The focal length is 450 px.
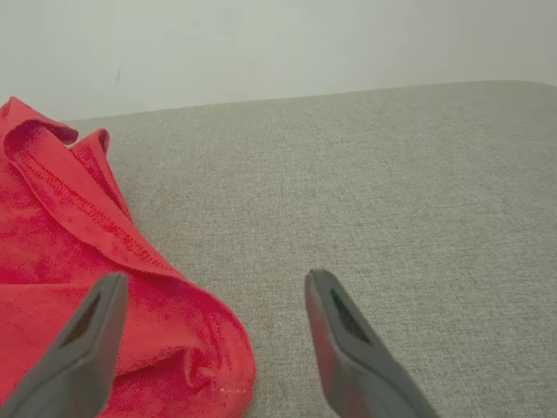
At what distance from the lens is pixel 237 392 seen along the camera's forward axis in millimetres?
152

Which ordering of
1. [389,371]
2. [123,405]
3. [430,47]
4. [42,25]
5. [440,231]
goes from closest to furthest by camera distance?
[389,371] → [123,405] → [440,231] → [42,25] → [430,47]

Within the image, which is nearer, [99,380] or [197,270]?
[99,380]

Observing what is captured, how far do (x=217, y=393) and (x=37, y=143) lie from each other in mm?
174

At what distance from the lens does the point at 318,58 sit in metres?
0.61

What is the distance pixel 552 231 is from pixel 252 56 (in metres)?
0.45

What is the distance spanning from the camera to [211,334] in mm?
175

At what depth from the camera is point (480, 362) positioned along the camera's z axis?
0.18 metres

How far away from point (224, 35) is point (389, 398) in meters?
0.58

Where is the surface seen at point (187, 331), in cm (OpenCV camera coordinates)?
(-3.7, 5.0, 17.7)

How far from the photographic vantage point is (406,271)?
0.22 metres

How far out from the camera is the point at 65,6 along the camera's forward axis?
0.56 meters

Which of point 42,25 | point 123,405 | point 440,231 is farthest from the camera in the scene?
point 42,25

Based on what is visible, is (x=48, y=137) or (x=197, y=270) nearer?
(x=197, y=270)

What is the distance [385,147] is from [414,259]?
12.4cm

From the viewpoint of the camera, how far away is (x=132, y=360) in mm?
157

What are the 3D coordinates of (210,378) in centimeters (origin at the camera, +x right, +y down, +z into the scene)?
(-2.5, 6.3, 15.8)

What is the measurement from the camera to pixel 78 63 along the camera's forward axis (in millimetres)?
588

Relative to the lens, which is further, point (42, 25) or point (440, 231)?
point (42, 25)

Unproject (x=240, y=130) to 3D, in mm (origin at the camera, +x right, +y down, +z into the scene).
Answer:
(-31, -61, 369)

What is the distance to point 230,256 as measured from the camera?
226 millimetres

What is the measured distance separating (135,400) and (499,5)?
0.64m

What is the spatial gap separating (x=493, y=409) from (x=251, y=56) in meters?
0.53
